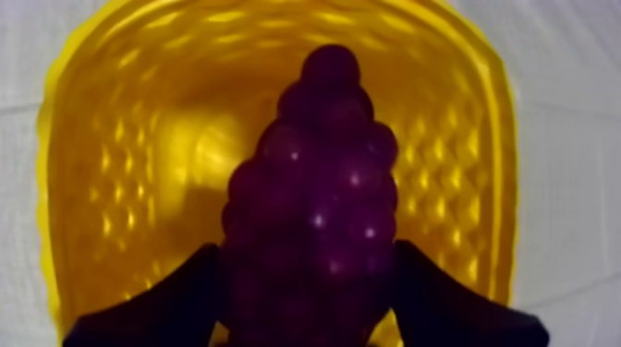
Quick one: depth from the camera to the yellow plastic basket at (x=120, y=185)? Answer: 14.4 cm
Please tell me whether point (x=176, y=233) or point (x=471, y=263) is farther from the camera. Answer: point (x=176, y=233)
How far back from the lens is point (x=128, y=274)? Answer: 14.6 cm
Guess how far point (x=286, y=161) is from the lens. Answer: 10.2 cm
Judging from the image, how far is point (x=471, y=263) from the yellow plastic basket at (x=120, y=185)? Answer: 16.6 cm
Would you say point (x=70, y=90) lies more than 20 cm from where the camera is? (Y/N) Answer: N
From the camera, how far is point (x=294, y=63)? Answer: 18.8 cm
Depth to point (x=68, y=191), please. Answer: 10.3 cm
